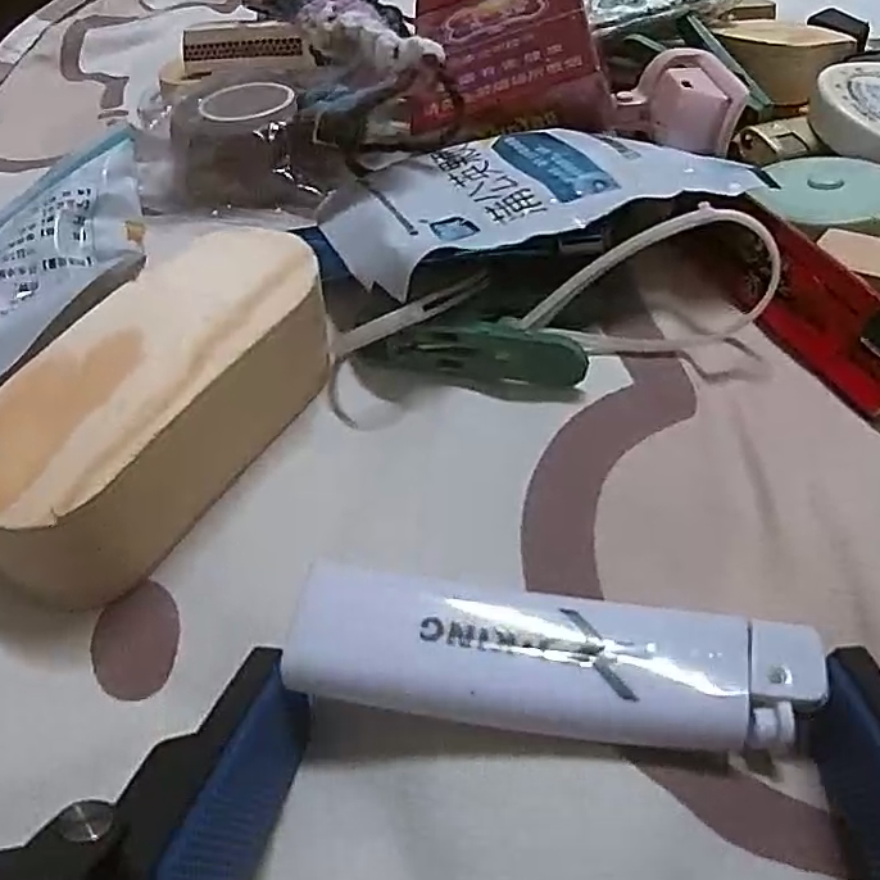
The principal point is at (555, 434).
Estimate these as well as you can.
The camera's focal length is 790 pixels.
What is the position of the white lighter in inches, measured from the camera along the axes x right, y down, z forward?
=> (0.0, 1.0, 3.9)
